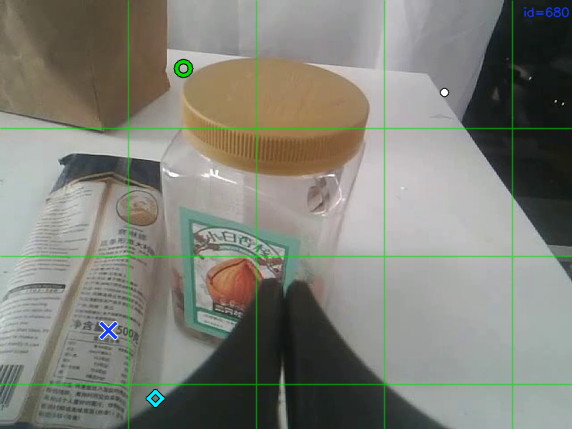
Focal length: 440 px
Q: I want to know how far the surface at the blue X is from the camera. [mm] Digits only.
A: 251
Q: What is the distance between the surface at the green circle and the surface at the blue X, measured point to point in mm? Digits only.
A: 486
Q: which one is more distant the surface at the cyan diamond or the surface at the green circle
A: surface at the green circle
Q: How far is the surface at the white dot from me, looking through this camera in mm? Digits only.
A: 770
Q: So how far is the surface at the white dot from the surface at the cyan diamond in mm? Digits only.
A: 691
